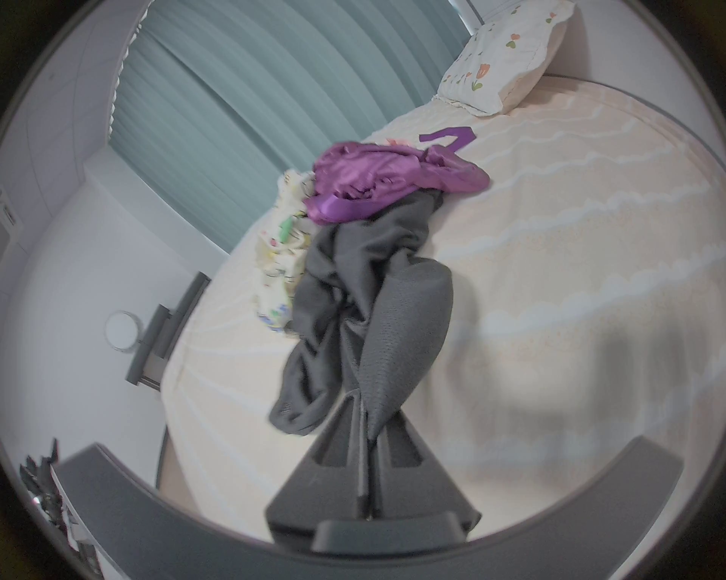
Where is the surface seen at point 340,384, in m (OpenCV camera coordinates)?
(-0.018, 0.078, 0.152)

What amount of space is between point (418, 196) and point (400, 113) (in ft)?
4.312

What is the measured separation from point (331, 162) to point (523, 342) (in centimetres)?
27.2

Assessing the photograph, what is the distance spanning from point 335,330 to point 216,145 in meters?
2.115

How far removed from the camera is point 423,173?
0.591 feet

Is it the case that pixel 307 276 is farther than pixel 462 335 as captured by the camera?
Yes

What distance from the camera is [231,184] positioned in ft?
5.198

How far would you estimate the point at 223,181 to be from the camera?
1.549 m

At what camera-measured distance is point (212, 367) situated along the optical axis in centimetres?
36.9

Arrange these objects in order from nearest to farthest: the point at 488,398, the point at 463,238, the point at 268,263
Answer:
the point at 488,398
the point at 463,238
the point at 268,263

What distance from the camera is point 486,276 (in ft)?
0.439

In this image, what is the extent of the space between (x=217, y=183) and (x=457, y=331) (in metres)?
2.404

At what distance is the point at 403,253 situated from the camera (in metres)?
0.157

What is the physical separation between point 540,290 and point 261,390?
0.993 ft

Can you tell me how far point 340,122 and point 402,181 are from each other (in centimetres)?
138.0

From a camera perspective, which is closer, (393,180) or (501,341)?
(501,341)

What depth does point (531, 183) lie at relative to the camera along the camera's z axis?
5.67 inches

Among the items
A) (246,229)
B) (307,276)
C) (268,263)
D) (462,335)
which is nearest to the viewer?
(462,335)

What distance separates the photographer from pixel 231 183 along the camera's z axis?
61.79 inches

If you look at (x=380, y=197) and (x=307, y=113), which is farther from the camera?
(x=307, y=113)

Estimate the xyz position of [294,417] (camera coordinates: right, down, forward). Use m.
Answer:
(-0.060, 0.113, 0.150)

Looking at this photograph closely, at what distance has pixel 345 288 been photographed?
173 millimetres

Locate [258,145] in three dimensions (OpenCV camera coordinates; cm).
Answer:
(-84.0, -116.3, 123.7)
